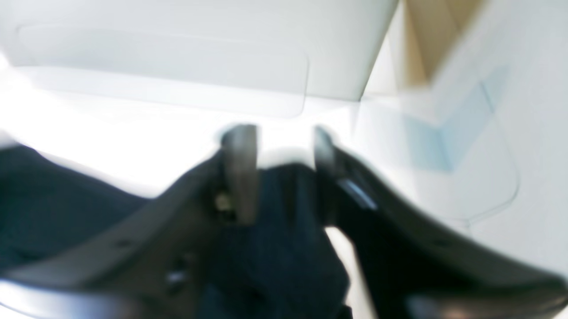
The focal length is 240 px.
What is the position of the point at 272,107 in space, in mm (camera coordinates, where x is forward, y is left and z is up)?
(463, 23, 99)

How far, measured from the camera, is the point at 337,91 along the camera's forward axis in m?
0.46

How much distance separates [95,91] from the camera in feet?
1.53

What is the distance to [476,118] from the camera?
36.5cm

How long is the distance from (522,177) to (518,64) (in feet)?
0.47

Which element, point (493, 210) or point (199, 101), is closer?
point (493, 210)

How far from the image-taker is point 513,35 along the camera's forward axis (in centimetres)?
31.1

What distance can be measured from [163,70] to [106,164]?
0.651ft

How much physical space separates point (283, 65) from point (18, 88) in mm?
517

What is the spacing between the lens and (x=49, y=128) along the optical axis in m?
0.42

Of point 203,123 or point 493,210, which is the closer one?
point 493,210

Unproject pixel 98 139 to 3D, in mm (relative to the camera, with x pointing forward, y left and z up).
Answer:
(419, 322, 35)

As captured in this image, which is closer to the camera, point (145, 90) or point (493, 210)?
point (493, 210)

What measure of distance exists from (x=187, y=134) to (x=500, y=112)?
479 mm

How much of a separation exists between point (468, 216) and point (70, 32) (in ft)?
2.34

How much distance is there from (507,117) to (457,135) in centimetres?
8.7

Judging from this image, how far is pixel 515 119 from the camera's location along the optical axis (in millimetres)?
303

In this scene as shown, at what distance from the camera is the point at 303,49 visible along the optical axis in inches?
15.51

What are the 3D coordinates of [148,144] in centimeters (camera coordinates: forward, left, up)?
(42.3, 23.7, 2.7)

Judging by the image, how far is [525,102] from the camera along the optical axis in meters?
0.29

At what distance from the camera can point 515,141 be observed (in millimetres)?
301
